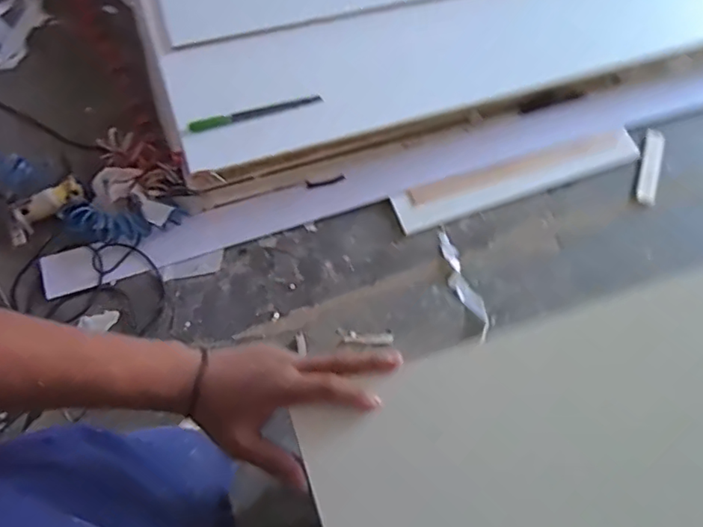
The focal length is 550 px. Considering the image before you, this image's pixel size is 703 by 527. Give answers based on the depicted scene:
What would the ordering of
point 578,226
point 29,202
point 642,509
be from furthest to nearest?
point 578,226 → point 29,202 → point 642,509

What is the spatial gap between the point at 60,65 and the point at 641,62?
6.105 ft

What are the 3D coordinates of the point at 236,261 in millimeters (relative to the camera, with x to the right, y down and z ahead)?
(-321, -6, 1541)

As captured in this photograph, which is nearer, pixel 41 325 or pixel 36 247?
pixel 41 325

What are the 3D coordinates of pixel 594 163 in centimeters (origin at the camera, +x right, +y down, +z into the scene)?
(71.8, -29.7, 165.5)

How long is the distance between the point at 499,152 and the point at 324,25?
671mm

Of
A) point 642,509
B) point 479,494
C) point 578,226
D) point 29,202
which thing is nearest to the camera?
point 642,509

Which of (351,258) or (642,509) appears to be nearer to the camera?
(642,509)

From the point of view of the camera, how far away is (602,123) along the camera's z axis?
5.509 feet

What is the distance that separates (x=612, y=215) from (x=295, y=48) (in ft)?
3.613

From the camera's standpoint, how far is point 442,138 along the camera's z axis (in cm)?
166.1

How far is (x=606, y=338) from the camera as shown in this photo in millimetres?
681

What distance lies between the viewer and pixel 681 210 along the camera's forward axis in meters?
1.801

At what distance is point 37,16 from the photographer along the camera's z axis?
5.927 ft

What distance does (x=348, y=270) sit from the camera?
1534mm

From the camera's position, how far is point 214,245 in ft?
5.086

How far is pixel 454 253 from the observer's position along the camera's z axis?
1.580 m

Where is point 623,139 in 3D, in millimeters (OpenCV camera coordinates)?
(817, -373, 1684)

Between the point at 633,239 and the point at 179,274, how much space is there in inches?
57.10

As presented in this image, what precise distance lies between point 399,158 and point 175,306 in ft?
2.513

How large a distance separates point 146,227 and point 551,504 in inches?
50.23

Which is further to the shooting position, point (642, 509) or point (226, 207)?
point (226, 207)

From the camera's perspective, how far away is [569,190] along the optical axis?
65.11 inches
